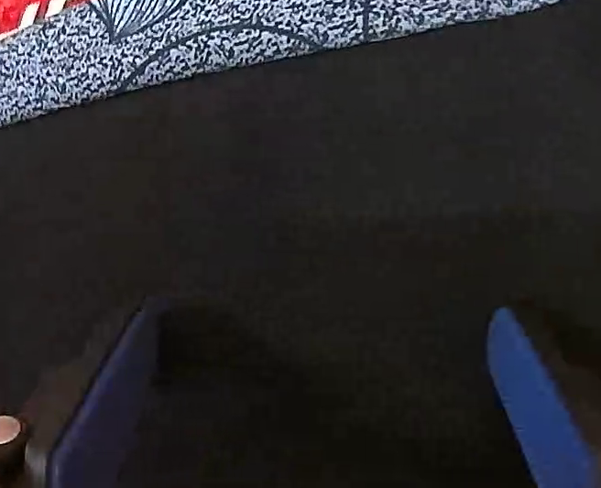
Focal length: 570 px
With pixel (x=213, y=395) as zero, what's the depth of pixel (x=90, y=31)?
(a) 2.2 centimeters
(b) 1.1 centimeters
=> a
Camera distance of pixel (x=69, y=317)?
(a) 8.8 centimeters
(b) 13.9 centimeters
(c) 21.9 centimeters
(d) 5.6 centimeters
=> b
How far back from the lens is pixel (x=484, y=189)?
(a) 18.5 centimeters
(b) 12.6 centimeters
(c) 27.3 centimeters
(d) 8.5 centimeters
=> b
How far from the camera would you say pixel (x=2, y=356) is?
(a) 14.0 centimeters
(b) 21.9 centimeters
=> a
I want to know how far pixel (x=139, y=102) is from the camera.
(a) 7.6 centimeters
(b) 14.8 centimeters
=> b
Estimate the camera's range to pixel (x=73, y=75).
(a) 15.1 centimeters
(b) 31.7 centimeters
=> a
